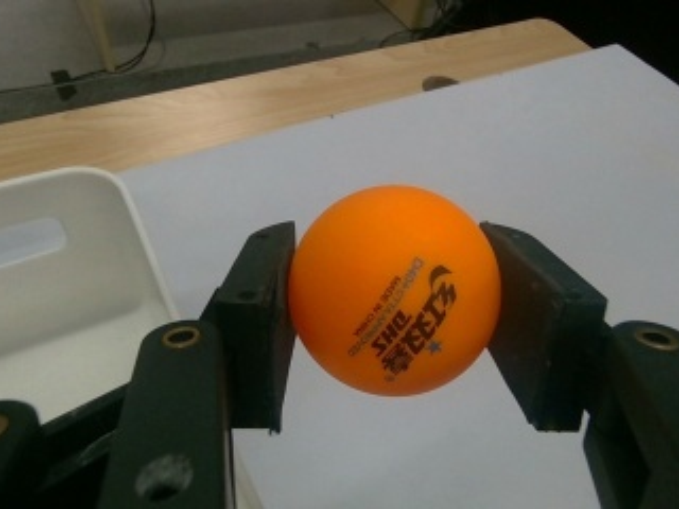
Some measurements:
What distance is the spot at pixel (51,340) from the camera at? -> 0.24 metres.
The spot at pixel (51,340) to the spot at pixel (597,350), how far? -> 0.25 metres.
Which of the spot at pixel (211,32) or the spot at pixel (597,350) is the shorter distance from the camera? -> The spot at pixel (597,350).
